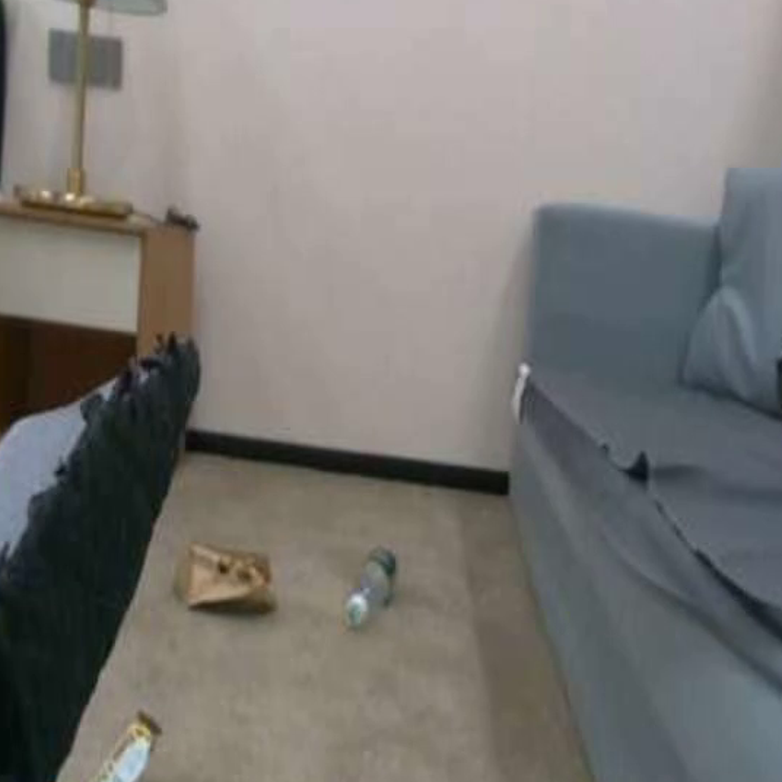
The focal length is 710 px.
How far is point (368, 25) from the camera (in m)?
1.74
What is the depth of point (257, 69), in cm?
174.6
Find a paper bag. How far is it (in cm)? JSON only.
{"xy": [228, 579], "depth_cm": 113.4}
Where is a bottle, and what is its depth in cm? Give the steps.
Position in the image: (368, 584)
Endpoints: (353, 628), (393, 553)
Size in the image = sqrt((393 - 353)^2 + (628 - 553)^2) = 85 px
Physical size: about 14.4 cm
Depth = focal length * physical size / size in the image = 710 * 14.4 / 85 = 120.3 cm
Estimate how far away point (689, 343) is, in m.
1.65
